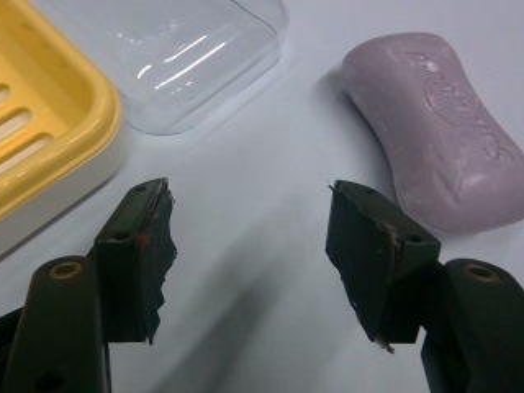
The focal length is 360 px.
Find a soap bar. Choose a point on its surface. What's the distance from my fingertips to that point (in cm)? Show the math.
Where the fingertips would meet: pixel (249, 203), depth ≈ 11.2 cm
Soap bar: pixel (462, 171), depth ≈ 12.1 cm
Ahead = object depth − fingertip depth = 12.1 − 11.2 = 0.9 cm
Right of the fingertips ≈ 7.4 cm
Down from the fingertips ≈ -1.1 cm
Straight-line distance = √(ahead² + right² + down²) = √(0.9² + 7.4² + (-1.1)²) = 7.5 cm
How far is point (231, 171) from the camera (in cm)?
15.2
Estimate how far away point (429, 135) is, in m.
0.128
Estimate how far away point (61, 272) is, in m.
0.069
